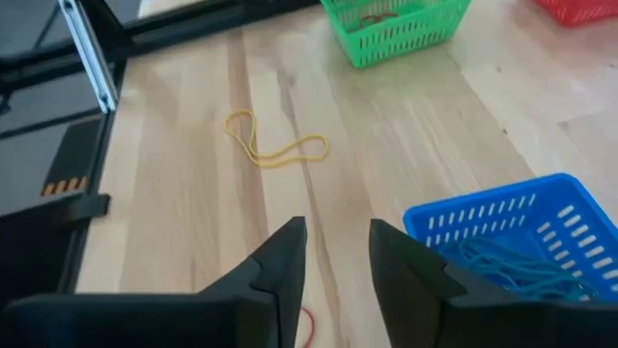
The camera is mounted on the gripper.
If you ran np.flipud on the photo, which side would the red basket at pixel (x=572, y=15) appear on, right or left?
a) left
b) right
b
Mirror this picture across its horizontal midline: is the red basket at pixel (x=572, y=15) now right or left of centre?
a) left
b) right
b
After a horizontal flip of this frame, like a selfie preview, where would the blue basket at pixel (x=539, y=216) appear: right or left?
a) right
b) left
b
